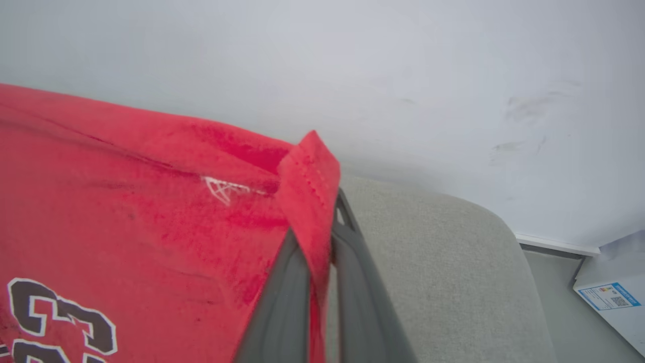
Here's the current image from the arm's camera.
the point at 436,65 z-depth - 36.1 centimetres.
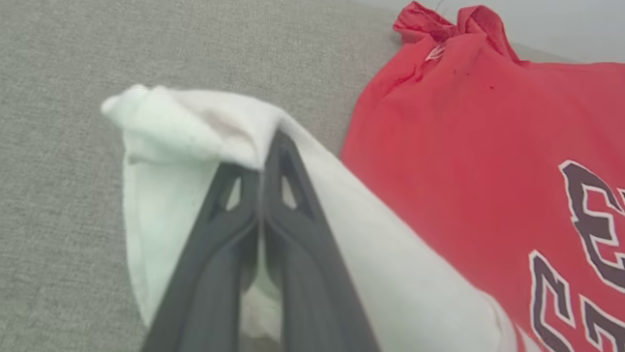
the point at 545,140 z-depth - 31.1 centimetres.
